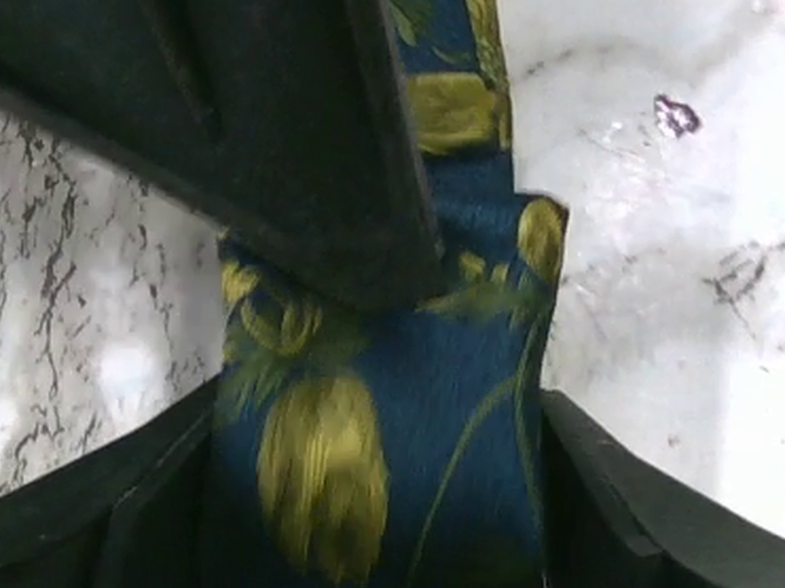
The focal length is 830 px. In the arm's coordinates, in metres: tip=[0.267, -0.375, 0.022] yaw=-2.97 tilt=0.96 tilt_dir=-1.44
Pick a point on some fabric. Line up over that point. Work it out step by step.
Fabric: at (371, 510)
Spot straight below the gripper: (395, 412)
Offset right in the picture ≈ -0.004 m
Offset up in the picture ≈ -0.011 m
Picture right, in the arm's axes = (cos(yaw), sin(yaw)) = (cos(-2.97), sin(-2.97)) = (-0.985, -0.171)
Picture up, in the arm's axes = (-sin(yaw), cos(yaw)) = (0.171, -0.985)
Move = offset right · picture right + offset up · picture up = -0.004 · (-0.985, -0.171) + (-0.011) · (0.171, -0.985) = (0.002, 0.012) m
Goal = tip + move = (0.267, -0.375) + (0.002, 0.012) = (0.269, -0.363) m
Length of the move = √(0.002² + 0.012²) = 0.012 m
Lined up to begin with (within 0.02 m)? 0.012 < 0.02, so yes
